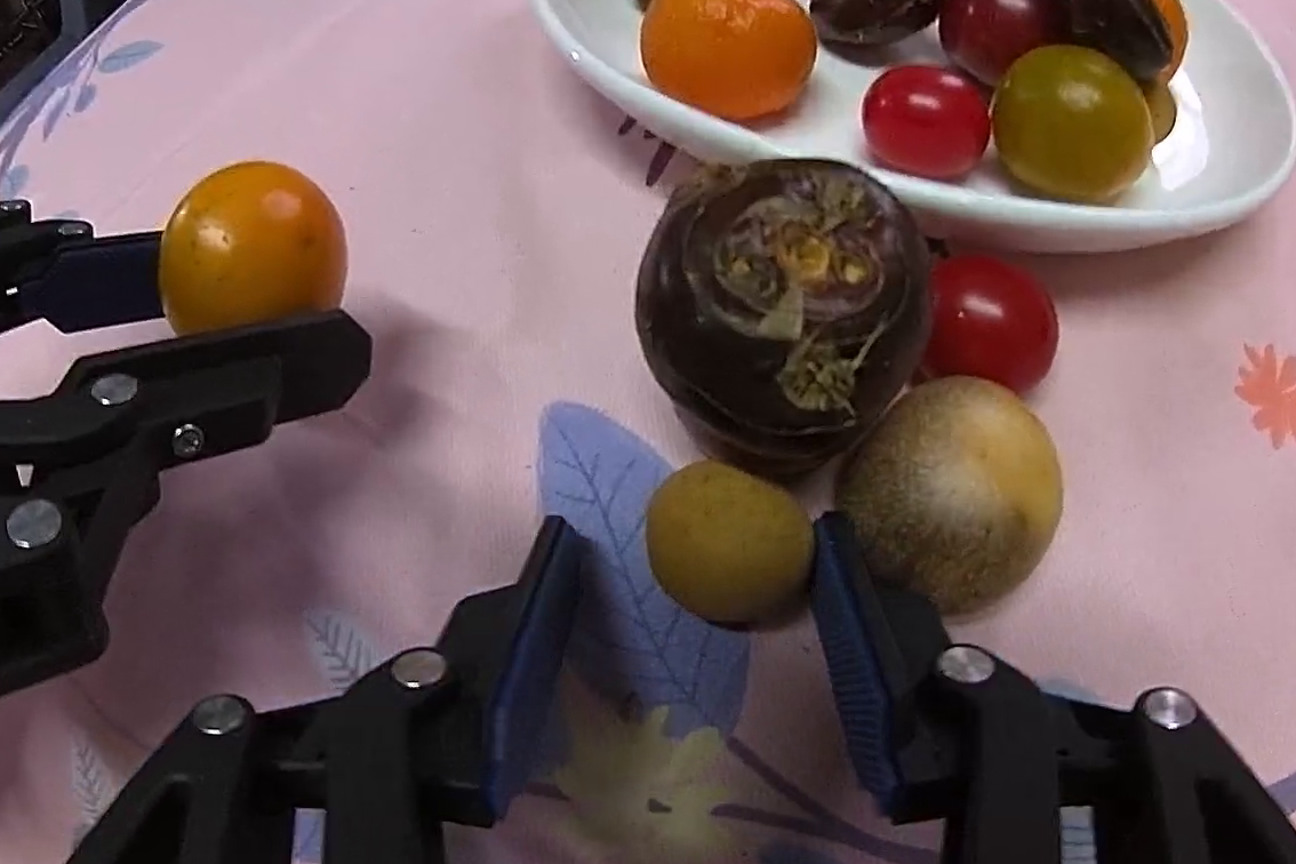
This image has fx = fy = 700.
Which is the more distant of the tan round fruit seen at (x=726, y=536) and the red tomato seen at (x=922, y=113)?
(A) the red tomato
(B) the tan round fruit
A

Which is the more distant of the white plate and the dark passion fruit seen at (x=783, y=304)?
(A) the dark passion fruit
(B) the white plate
B

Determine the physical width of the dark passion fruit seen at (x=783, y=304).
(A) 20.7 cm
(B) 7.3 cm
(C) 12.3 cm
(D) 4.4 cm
D

